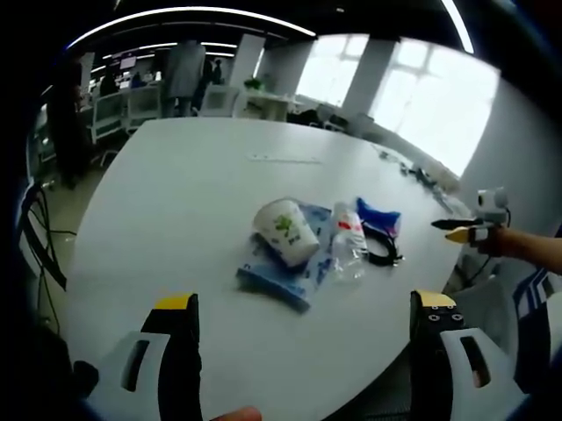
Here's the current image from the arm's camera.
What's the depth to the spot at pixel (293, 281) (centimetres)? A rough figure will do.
25 centimetres
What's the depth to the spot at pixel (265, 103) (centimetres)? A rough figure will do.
342 centimetres
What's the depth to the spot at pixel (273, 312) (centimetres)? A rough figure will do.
21 centimetres
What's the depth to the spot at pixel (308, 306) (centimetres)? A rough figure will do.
23 centimetres
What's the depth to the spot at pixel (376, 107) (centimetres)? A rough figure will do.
242 centimetres
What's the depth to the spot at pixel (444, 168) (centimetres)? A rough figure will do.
129 centimetres
